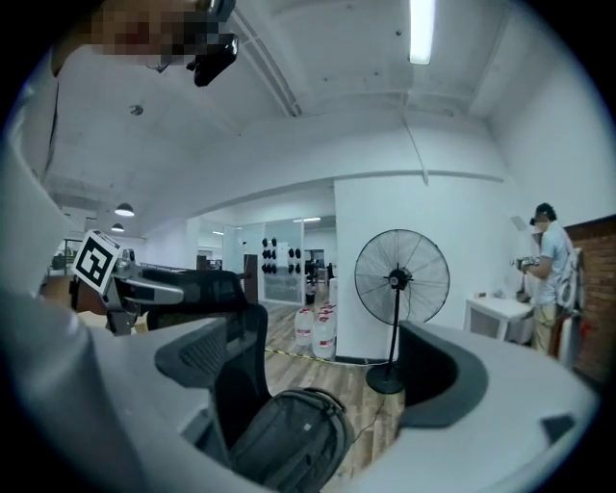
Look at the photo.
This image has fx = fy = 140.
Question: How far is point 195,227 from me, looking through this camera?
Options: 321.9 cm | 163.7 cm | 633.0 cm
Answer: 321.9 cm

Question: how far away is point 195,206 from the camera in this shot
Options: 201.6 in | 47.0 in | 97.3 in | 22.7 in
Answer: 97.3 in

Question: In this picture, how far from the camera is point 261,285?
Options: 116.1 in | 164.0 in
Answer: 164.0 in

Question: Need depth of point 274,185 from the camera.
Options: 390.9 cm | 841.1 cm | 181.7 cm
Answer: 181.7 cm

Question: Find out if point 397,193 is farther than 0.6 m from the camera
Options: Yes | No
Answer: Yes

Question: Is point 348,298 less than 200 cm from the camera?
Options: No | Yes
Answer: Yes

